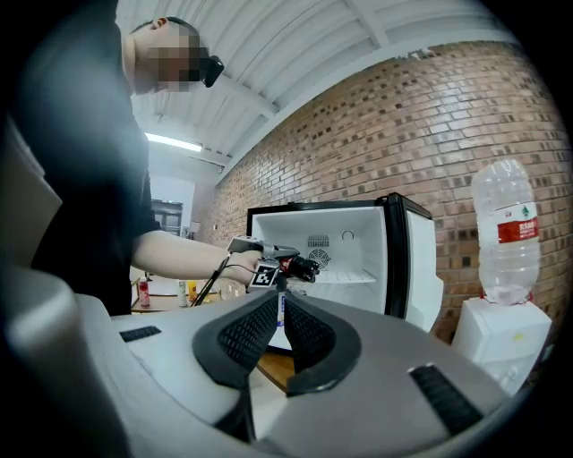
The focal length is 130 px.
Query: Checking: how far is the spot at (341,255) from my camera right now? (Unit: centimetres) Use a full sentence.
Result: Along the camera's viewing axis, the spot at (341,255) is 51 centimetres out.
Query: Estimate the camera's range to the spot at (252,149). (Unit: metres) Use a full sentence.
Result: The estimated depth of the spot at (252,149) from the camera is 1.77 metres.
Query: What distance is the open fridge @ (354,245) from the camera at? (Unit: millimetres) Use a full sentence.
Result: The open fridge @ (354,245) appears at a camera distance of 501 millimetres.
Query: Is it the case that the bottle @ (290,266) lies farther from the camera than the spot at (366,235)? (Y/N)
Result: N
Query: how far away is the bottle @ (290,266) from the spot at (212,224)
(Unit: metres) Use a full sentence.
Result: The 3D distance between the spot at (212,224) and the bottle @ (290,266) comes to 2.99 metres.
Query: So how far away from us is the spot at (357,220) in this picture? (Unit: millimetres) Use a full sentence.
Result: The spot at (357,220) lies at roughly 410 millimetres from the camera.
